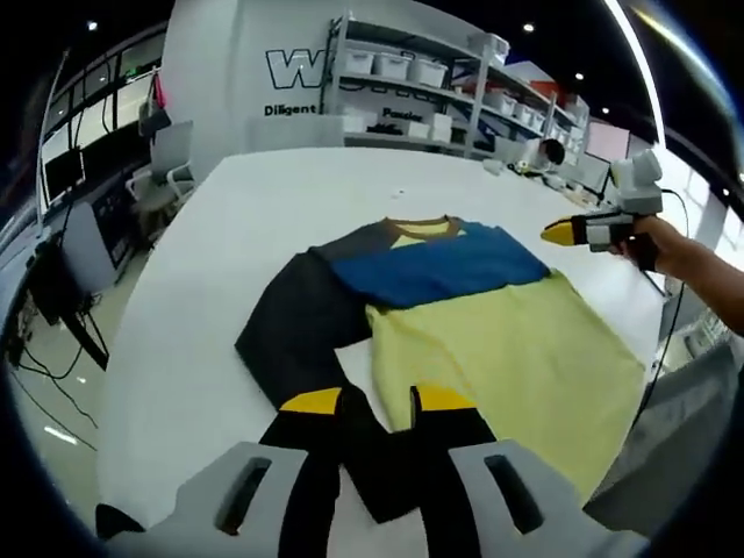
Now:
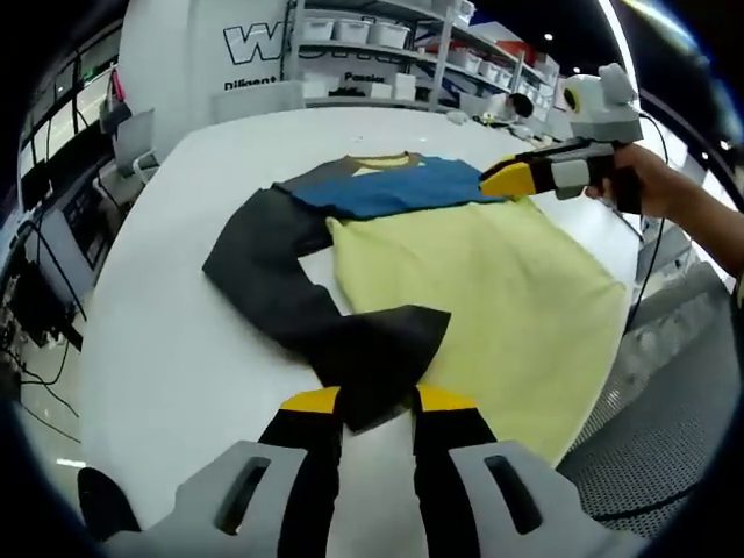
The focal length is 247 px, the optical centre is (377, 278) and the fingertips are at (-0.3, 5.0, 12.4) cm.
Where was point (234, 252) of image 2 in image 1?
[268, 333]
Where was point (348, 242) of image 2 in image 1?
[387, 337]
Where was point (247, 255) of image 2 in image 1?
[282, 339]
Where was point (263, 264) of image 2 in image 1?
[299, 355]
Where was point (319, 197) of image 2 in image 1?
[358, 275]
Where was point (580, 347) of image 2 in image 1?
[592, 439]
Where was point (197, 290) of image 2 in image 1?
[226, 365]
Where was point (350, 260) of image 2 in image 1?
[388, 360]
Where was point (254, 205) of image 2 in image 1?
[290, 274]
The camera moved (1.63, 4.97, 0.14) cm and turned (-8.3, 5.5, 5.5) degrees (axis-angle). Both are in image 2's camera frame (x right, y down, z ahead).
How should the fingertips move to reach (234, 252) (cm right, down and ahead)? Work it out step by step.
Same point in image 1: (268, 333)
Lens distortion: too large to triangulate
Depth ≈ 17.4 cm
Right of the camera ≈ -11.5 cm
Down from the camera ≈ -2.1 cm
From the fingertips = (right, down, depth) − fingertips = (-11.5, -2.1, 17.4) − (-0.3, 5.0, 12.4) = (-11.2, -7.1, 5.0) cm
Between the fingers? no
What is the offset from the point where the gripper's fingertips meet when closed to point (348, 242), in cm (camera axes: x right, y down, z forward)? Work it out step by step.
Same point in image 1: (387, 337)
Lens distortion: small
Without the rotation = (387, 337) rotated by (8.3, -5.5, -5.5) degrees = (367, 300)
Shift in y = 300 − 242 = 58 px
Pixels from centre = 300 − 278 = 22 px
Depth = (focal length × move down − pixels from centre × move ahead) ÷ shift = (247 × 4.97 − 22 × 0.14) ÷ 58 = (1227.59 − 3.08) ÷ 58 = 1224.51 ÷ 58 = 21.1 cm
Right of the camera = (x − centre x) × depth ÷ focal length = (348 − 377) × 21.1 ÷ 247 = -2.5 cm
Down from the camera = (y − centre y) × depth ÷ focal length = (242 − 278) × 21.1 ÷ 247 = -3.1 cm
From the fingertips = (right, down, depth) − fingertips = (-2.5, -3.1, 21.1) − (-0.3, 5.0, 12.4) = (-2.2, -8.1, 8.7) cm
Between the fingers? no
